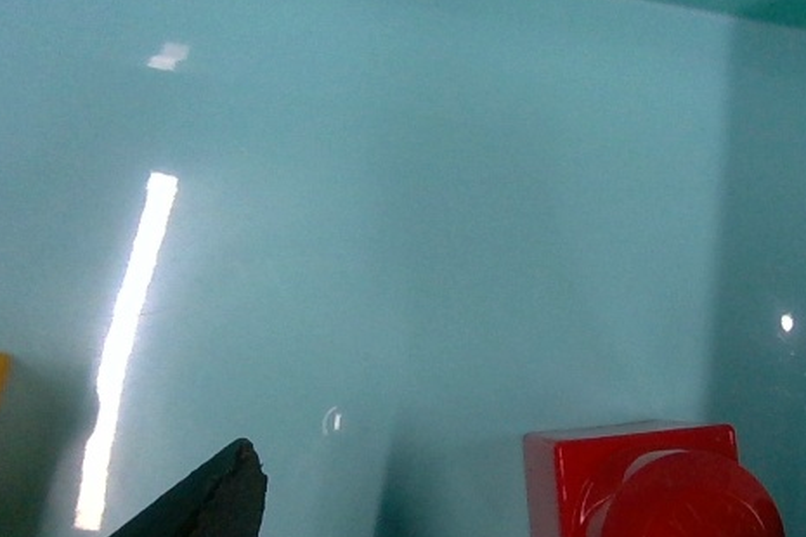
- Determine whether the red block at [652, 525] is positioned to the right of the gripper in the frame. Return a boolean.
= True
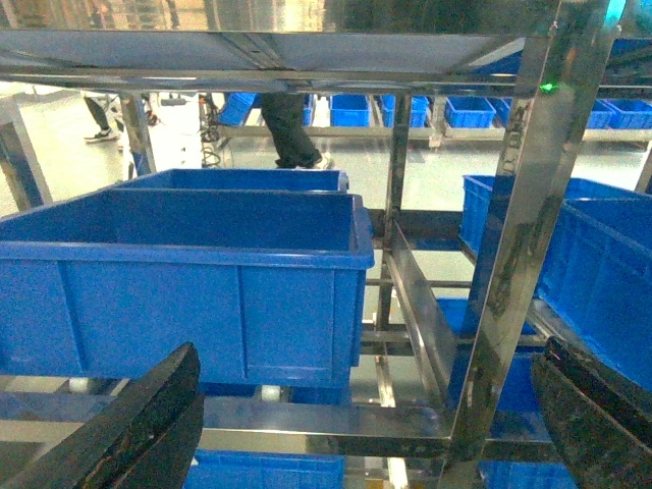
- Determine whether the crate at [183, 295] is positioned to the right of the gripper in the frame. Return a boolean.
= False
